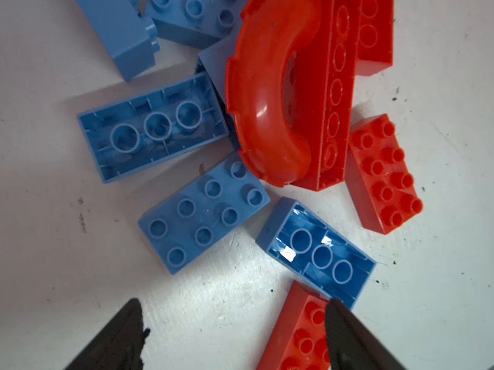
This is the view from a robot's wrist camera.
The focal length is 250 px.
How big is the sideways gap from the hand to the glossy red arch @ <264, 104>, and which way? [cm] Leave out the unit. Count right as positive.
+1.4
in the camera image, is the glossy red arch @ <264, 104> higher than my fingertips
yes
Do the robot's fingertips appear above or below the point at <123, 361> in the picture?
above
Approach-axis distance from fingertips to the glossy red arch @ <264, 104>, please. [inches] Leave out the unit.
1.9
